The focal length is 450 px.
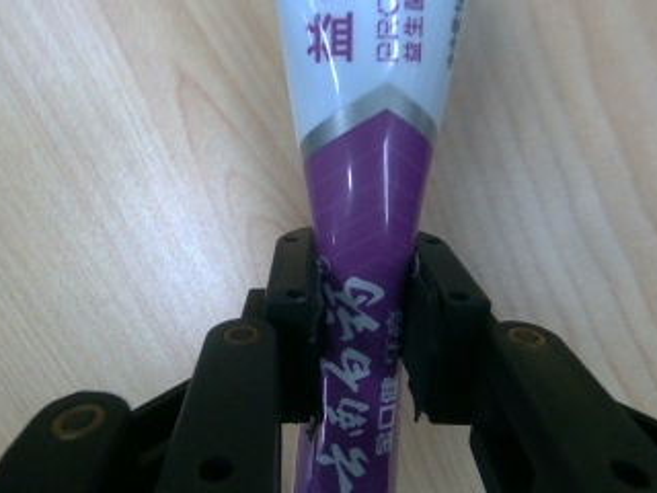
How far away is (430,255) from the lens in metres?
0.091

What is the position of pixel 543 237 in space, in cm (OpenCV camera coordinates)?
(6.8, -0.3, 14.4)

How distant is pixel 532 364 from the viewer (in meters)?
0.066

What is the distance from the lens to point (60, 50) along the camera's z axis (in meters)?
0.124

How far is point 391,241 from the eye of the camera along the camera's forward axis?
0.080 metres

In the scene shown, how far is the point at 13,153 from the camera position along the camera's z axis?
12.7cm

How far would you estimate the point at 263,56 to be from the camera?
0.129 meters

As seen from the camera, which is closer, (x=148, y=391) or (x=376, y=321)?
(x=376, y=321)

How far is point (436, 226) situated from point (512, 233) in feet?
0.081

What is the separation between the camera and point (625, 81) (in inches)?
5.44

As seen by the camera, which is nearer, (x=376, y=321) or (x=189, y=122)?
(x=376, y=321)

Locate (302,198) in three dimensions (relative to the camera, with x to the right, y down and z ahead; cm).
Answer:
(-0.8, -1.5, 13.7)

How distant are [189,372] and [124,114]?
0.082m

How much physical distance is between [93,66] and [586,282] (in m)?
0.166

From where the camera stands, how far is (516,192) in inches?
5.57
